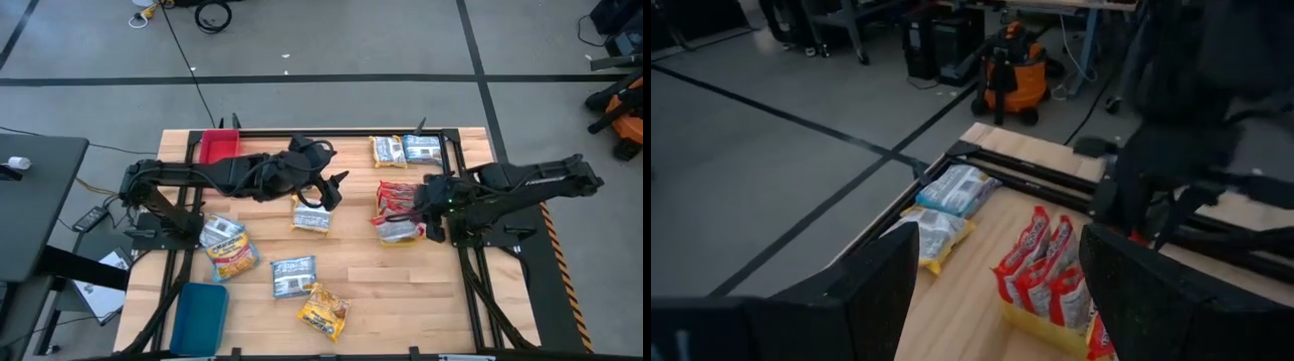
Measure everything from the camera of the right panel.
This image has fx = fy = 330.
alignment offset from the gripper's centerline to the yellow tray near x=1038, y=323 - right by 3 in and down by 10 in
end effector to the yellow tray near x=1038, y=323 axial - 9 in
